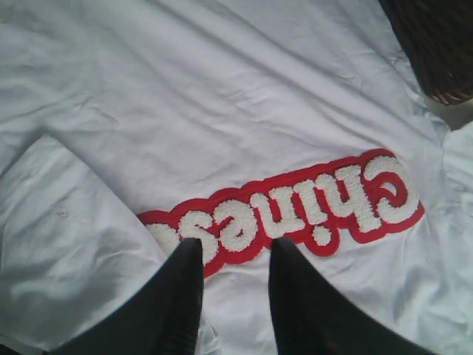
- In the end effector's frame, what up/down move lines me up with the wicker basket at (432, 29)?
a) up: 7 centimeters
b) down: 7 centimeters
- a) up: 7 centimeters
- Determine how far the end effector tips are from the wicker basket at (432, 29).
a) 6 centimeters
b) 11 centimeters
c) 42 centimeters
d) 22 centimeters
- c) 42 centimeters
